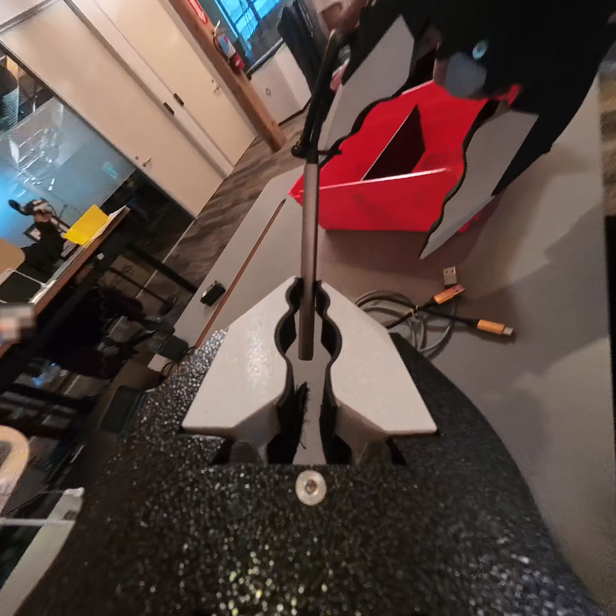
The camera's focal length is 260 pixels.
[request] What's the distance to the spot at pixel (86, 29) from the camera position (m)? Reply in plain English.
[reply] The spot at pixel (86, 29) sits about 2.99 m away.
[request] What's the distance to the spot at pixel (56, 151) from the camera position (m)? Reply in plain English.
[reply] The spot at pixel (56, 151) sits about 2.87 m away.
[request] What's the distance to the spot at pixel (242, 133) from the camera position (m)? Reply in plain English.
[reply] The spot at pixel (242, 133) sits about 4.57 m away.
[request] What's the distance to the spot at pixel (142, 593) from the camera position (m)? Reply in plain English.
[reply] The spot at pixel (142, 593) sits about 0.04 m away.
[request] What's the distance to the spot at pixel (575, 96) from the camera position (m)? Reply in plain English.
[reply] The spot at pixel (575, 96) sits about 0.12 m away.
[request] What's the distance to the spot at pixel (189, 10) from the camera position (m)? Reply in plain English.
[reply] The spot at pixel (189, 10) sits about 2.54 m away.
[request] So how far away from us is the spot at pixel (373, 326) in this picture (m)? Reply in plain English.
[reply] Roughly 0.10 m from the viewpoint.
[request] how far apart the spot at pixel (56, 151) and the spot at pixel (373, 326)
I need it in m. Reply in plain English.
[reply] They're about 4.32 m apart.
